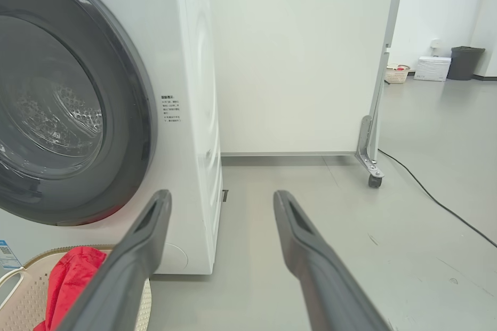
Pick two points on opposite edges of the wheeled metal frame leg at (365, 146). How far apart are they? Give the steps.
True size ≈ 26.6 cm
Edge pixels: (361, 123), (374, 187)
Size in pixels = sqrt((374 - 361)^2 + (187 - 123)^2) = 65 px
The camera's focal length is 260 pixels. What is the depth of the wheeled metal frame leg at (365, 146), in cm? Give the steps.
Distance from the camera = focal length * true size / size in pixels = 260 * 26.6 / 65 = 106.4 cm
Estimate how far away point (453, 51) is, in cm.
249.7
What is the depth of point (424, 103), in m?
1.920
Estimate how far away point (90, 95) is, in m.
0.460
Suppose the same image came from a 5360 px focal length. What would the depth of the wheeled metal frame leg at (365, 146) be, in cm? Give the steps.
Distance from the camera = focal length * true size / size in pixels = 5360 * 26.6 / 65 = 2193.5 cm
